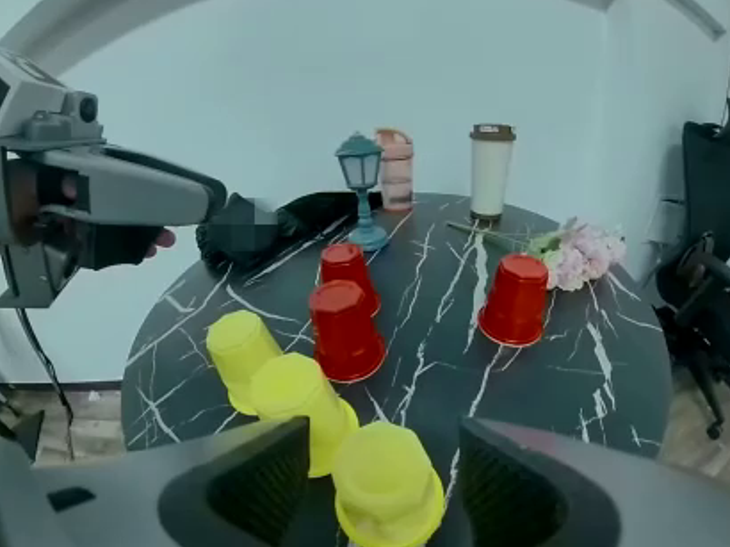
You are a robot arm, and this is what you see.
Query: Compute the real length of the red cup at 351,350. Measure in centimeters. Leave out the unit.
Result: 9.5
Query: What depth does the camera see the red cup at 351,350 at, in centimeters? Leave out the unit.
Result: 23.6
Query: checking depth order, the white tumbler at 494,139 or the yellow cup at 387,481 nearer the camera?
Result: yellow cup
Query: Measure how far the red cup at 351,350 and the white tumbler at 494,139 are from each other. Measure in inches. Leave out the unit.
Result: 17.6
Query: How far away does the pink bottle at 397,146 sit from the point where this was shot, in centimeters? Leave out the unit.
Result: 53.4
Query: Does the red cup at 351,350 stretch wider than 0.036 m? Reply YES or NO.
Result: YES.
